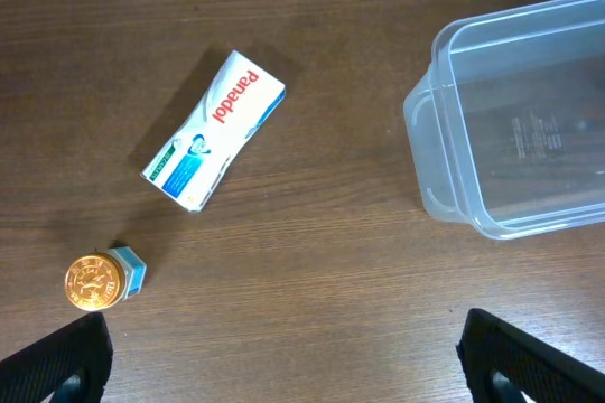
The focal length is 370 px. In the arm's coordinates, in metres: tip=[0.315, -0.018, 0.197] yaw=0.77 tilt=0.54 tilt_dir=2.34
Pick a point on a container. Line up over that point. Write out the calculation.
Container: pixel (526, 105)
Where the gripper would land: (287, 263)
Error right in the image: about 0.206 m
Error up in the image: about 0.136 m
Image right, in the arm's axes = (cos(yaw), sin(yaw)) = (cos(0.77), sin(0.77)) = (0.718, 0.696)
Image up, in the arm's axes = (-sin(yaw), cos(yaw)) = (-0.696, 0.718)
Move = error right * image right + error up * image up = 0.206 * (0.718, 0.696) + 0.136 * (-0.696, 0.718) = (0.053, 0.241) m
New position = tip + move = (0.315, -0.018) + (0.053, 0.241) = (0.368, 0.223) m
Length of the move = sqrt(0.053^2 + 0.241^2) = 0.247 m
Lined up to begin with (within 0.02 m)? 0.247 >= 0.02, so no
